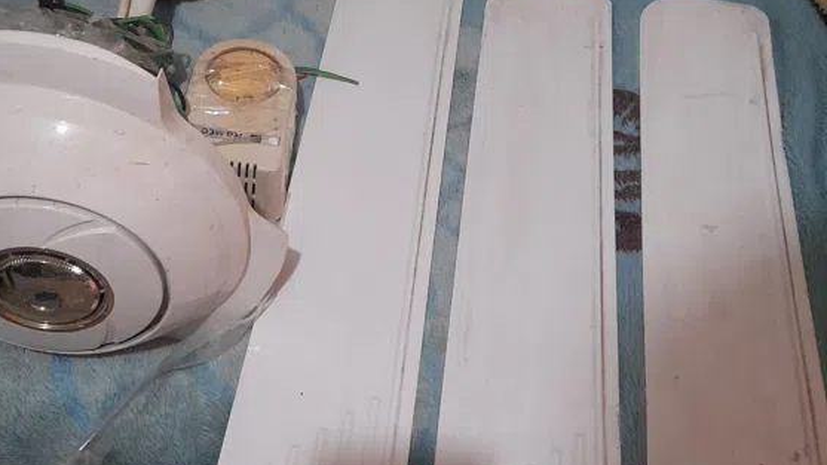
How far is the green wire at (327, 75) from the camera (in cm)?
64.1
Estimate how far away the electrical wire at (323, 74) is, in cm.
64.1
